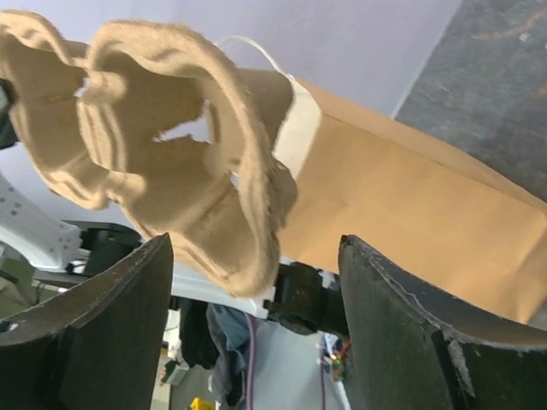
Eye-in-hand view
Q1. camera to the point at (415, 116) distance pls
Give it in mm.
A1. 707 millimetres

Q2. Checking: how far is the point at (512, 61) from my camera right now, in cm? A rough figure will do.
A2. 54 centimetres

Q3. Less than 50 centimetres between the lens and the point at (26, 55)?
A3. yes

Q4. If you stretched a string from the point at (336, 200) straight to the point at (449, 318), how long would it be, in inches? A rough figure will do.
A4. 10 inches

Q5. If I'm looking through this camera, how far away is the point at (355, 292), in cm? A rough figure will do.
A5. 13 centimetres

